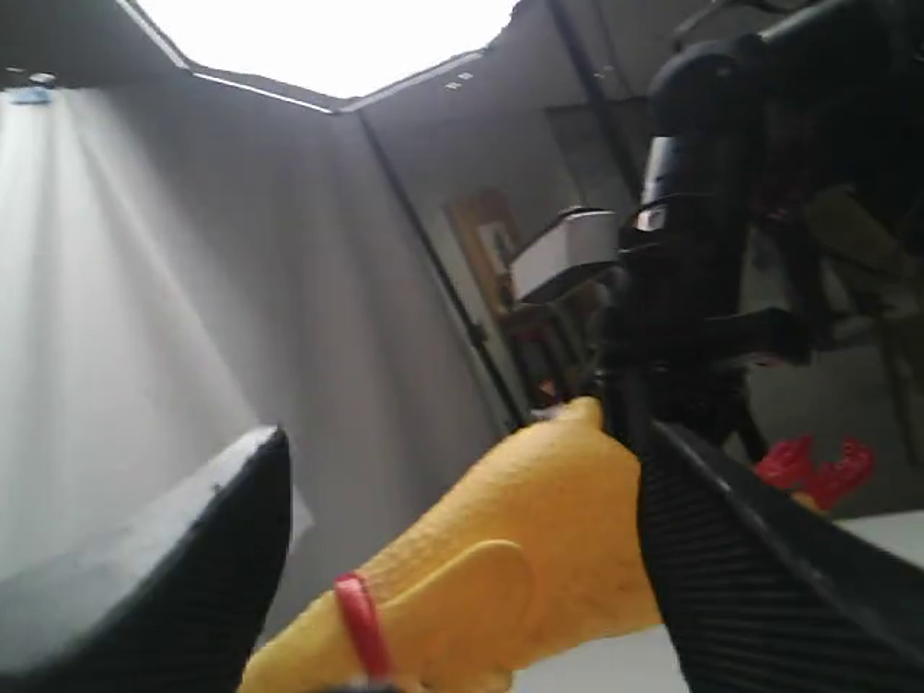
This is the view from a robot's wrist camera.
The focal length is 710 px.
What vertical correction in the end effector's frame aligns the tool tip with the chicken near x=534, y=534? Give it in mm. It's 77 mm down.
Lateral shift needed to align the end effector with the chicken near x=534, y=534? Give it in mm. Estimate: 23 mm right.
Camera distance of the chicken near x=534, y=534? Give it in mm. It's about 233 mm away.
